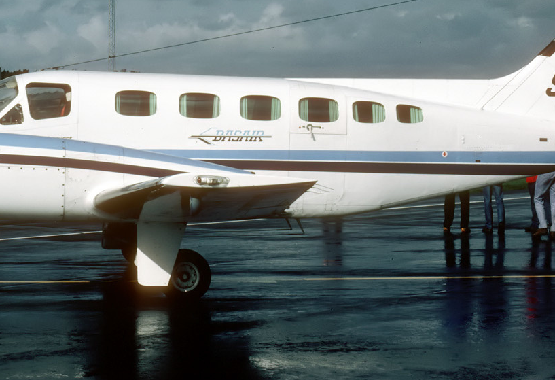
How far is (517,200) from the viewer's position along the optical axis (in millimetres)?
29255

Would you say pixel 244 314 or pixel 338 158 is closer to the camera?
pixel 244 314

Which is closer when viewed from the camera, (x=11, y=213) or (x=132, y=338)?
(x=132, y=338)

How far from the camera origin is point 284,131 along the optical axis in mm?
12757

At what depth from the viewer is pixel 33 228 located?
21595 millimetres

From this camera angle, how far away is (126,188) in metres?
11.0

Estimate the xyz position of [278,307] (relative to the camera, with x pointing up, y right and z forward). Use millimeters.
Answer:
(-1456, 9, 11052)

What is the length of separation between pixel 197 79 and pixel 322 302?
3.74 m

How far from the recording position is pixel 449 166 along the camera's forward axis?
1354 cm

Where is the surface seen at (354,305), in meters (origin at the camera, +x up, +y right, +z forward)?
(-1.44, 0.96, 11.18)

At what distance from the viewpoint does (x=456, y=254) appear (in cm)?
1616

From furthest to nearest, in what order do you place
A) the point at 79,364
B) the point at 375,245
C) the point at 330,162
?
the point at 375,245, the point at 330,162, the point at 79,364

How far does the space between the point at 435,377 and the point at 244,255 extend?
8.53 m

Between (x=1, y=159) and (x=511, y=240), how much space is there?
11.2m

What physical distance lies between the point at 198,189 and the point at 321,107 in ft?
9.74

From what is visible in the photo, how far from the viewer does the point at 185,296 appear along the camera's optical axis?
11.8 meters

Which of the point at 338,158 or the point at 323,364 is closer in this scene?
the point at 323,364

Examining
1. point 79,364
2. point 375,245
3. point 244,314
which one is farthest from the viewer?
point 375,245

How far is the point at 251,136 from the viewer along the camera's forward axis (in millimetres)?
12653

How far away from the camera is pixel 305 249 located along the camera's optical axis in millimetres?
16966

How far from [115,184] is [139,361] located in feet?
11.7

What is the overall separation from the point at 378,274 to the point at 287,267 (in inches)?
63.6

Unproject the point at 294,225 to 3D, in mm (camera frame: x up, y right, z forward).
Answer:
(-893, 423, 22564)
